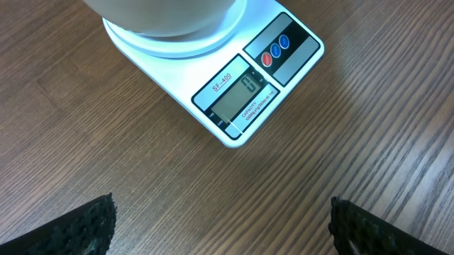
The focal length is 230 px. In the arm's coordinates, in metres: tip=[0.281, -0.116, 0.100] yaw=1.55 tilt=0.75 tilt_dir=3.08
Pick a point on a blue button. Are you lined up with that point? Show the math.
Blue button: pixel (284, 42)
Where the gripper would land if it went straight down: (221, 202)
Error right in the image ≈ 0.062 m
Error up in the image ≈ 0.156 m
Image right, in the arm's axes = (cos(yaw), sin(yaw)) = (cos(1.55), sin(1.55)) = (0.021, 1.000)
Image up, in the arm's axes = (-sin(yaw), cos(yaw)) = (-1.000, 0.021)
Move = error right * image right + error up * image up = 0.062 * (0.021, 1.000) + 0.156 * (-1.000, 0.021) = (-0.155, 0.065) m
Goal = tip + move = (0.281, -0.116) + (-0.155, 0.065) = (0.126, -0.051) m
Length of the move = sqrt((-0.155)^2 + 0.065^2) = 0.168 m
Lined up (within 0.02 m)? 0.168 >= 0.02, so no
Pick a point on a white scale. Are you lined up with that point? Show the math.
White scale: pixel (229, 68)
Where the gripper would land if it went straight down: (221, 202)
Error right in the image ≈ 0.005 m
Error up in the image ≈ 0.122 m
Image right, in the arm's axes = (cos(yaw), sin(yaw)) = (cos(1.55), sin(1.55)) = (0.021, 1.000)
Image up, in the arm's axes = (-sin(yaw), cos(yaw)) = (-1.000, 0.021)
Move = error right * image right + error up * image up = 0.005 * (0.021, 1.000) + 0.122 * (-1.000, 0.021) = (-0.122, 0.008) m
Goal = tip + move = (0.281, -0.116) + (-0.122, 0.008) = (0.159, -0.108) m
Length of the move = sqrt((-0.122)^2 + 0.008^2) = 0.122 m
Lined up (within 0.02 m)? 0.122 >= 0.02, so no
